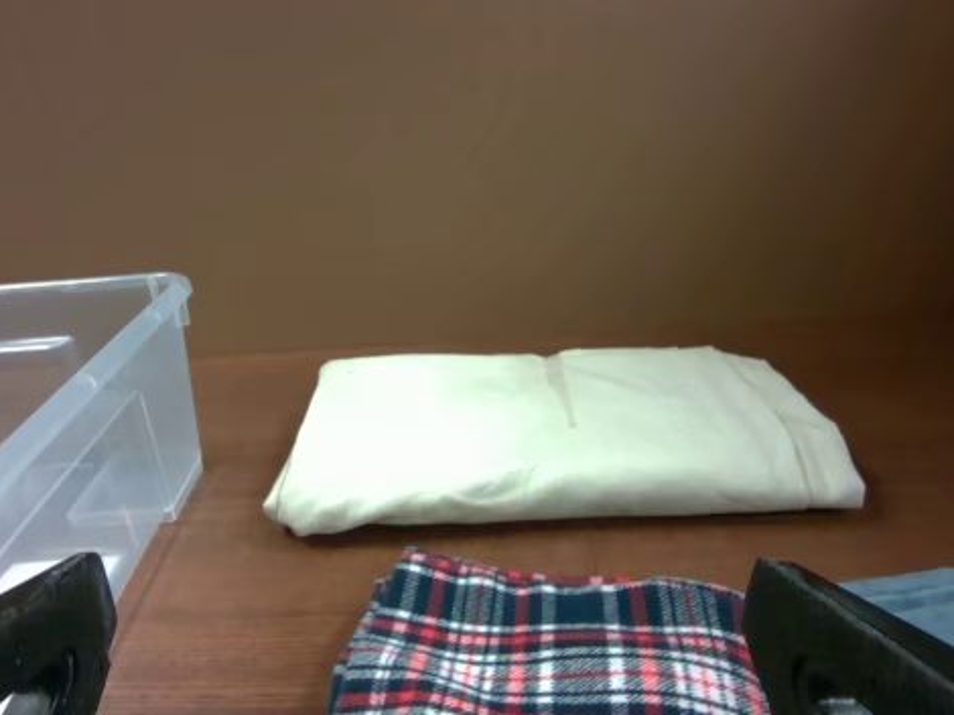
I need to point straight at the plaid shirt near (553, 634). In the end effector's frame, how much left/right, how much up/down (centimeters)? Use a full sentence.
The in-plane displacement from the gripper axis to the plaid shirt near (553, 634) amounts to 4.4 cm right and 14.9 cm down.
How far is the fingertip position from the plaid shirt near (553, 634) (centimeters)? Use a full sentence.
The plaid shirt near (553, 634) is located 19.9 cm from the end effector's fingertips.
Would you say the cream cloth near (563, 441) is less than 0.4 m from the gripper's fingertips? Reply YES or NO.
YES
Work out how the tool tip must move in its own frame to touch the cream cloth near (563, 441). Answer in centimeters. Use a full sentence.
Using the gripper's own axes, the move from the fingertips to the cream cloth near (563, 441) is 7.0 cm right, 14.8 cm down and 26.9 cm forward.
